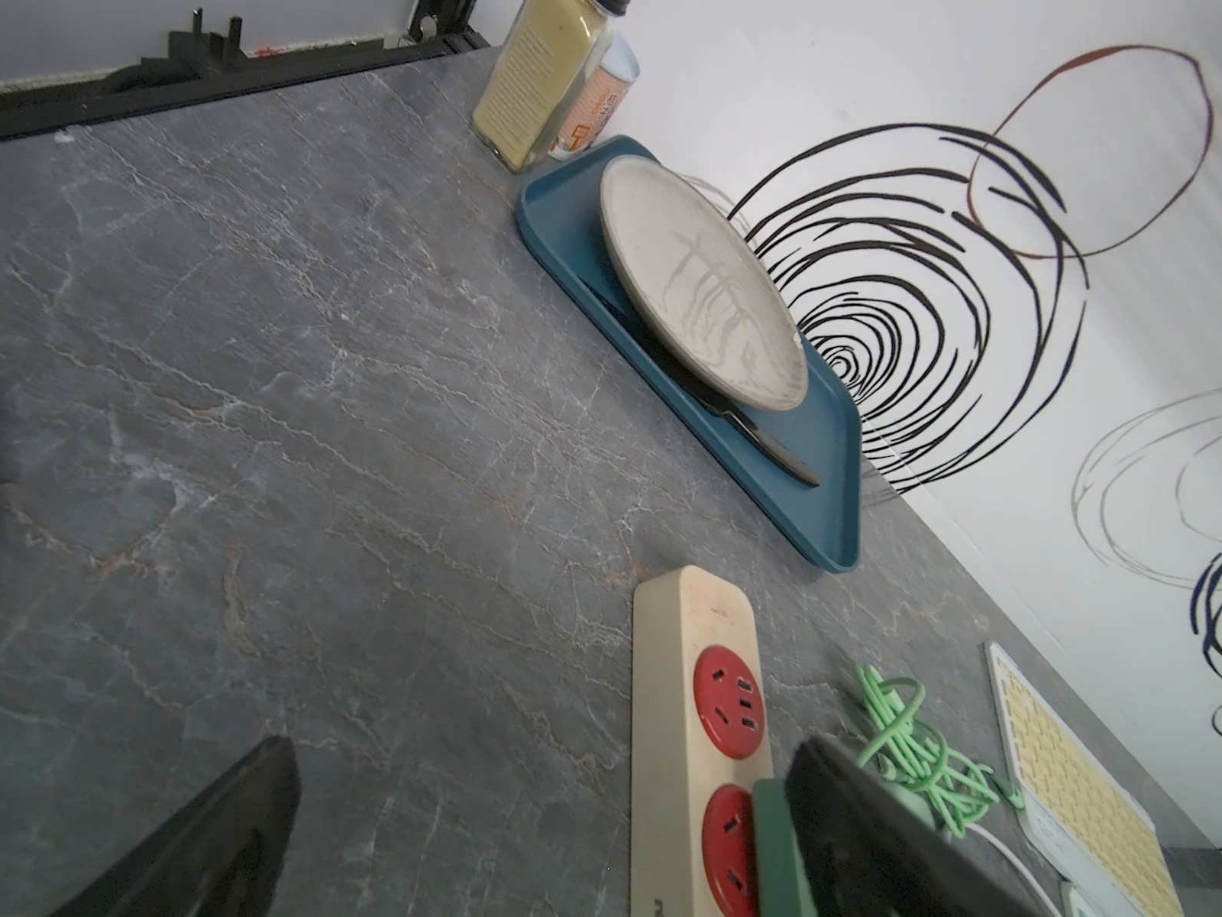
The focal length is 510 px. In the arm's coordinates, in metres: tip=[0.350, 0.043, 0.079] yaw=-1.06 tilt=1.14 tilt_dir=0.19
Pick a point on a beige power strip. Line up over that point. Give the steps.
Beige power strip: pixel (691, 613)
Where the gripper would land: (401, 776)
Gap right in the picture ≈ 0.101 m
Gap up in the picture ≈ 0.055 m
Picture right, in the arm's axes = (cos(yaw), sin(yaw)) = (cos(-1.06), sin(-1.06)) = (0.489, -0.872)
Picture up, in the arm's axes = (-sin(yaw), cos(yaw)) = (0.872, 0.489)
Move = gap right × picture right + gap up × picture up = 0.101 × (0.489, -0.872) + 0.055 × (0.872, 0.489) = (0.097, -0.061) m
Goal = tip + move = (0.350, 0.043) + (0.097, -0.061) = (0.447, -0.018) m
Length of the move = √(0.097² + (-0.061)²) = 0.115 m
Lined up before the move (within 0.02 m)? 0.115 ≥ 0.02, so no
